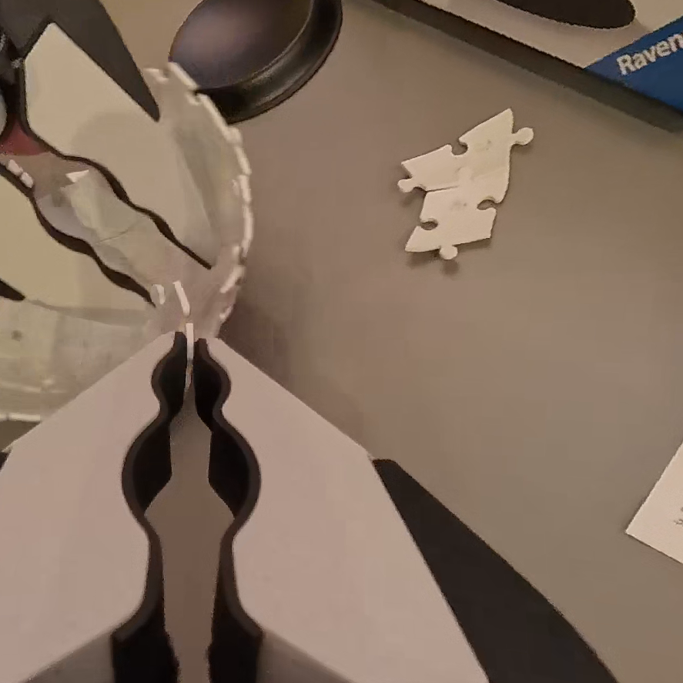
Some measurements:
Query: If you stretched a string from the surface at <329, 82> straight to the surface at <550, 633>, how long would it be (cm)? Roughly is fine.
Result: Approximately 26 cm.
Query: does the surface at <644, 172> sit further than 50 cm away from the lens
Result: No.
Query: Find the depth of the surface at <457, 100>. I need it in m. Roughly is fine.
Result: Approximately 0.27 m.
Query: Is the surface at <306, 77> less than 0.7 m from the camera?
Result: Yes.
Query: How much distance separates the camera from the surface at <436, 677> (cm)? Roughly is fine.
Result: Approximately 7 cm.
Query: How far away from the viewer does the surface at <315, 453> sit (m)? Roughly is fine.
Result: Approximately 0.10 m.
